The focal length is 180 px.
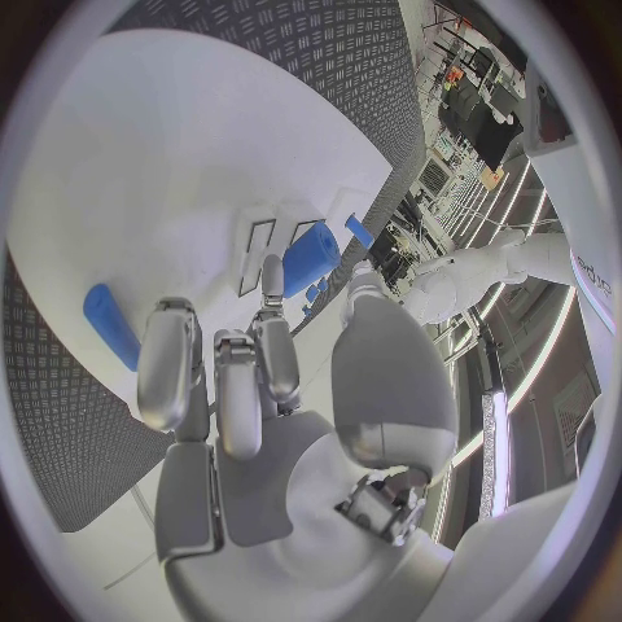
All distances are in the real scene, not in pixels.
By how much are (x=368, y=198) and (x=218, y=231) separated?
236mm

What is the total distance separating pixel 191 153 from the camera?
5.1 centimetres

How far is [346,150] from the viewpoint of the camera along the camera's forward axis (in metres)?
0.12

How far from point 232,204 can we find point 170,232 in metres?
0.04

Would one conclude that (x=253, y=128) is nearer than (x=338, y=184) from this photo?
Yes

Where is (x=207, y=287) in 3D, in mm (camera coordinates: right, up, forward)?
(-66, 13, 109)

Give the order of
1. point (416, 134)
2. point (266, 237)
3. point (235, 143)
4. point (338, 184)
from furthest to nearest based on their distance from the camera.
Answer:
point (416, 134)
point (338, 184)
point (266, 237)
point (235, 143)

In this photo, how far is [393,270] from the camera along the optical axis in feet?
5.51

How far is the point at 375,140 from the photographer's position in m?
0.14

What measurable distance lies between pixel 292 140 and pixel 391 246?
1785mm

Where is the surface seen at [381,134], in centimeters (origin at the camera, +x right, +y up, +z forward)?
(8.5, 15.5, 14.4)

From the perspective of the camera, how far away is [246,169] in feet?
0.25

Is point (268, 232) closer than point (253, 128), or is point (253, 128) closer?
point (253, 128)

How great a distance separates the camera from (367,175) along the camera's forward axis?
0.18 meters

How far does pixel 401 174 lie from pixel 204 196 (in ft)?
1.28

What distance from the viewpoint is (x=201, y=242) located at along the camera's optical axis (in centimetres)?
8.4

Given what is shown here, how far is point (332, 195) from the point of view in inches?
6.20
